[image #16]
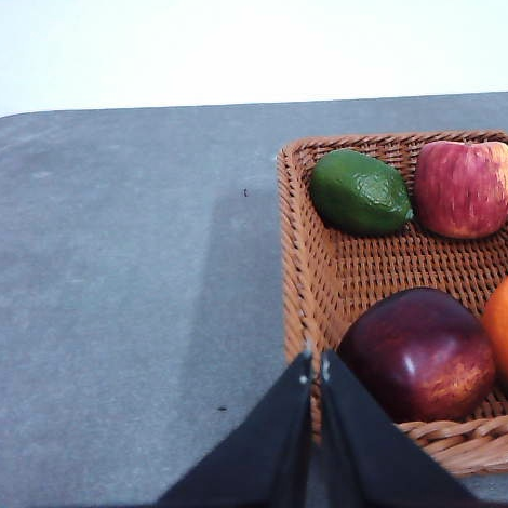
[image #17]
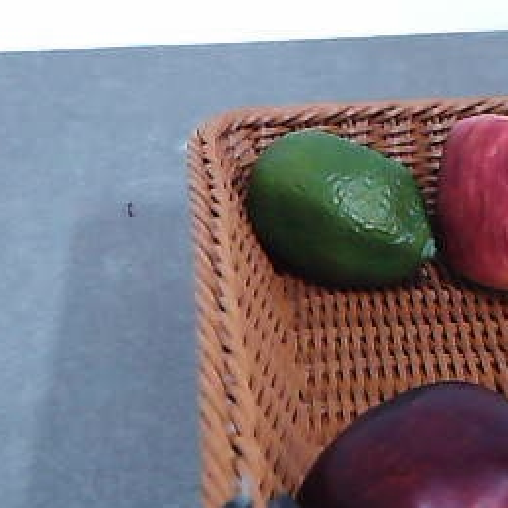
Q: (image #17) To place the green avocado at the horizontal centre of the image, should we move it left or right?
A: Left.
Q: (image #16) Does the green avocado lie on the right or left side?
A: Right.
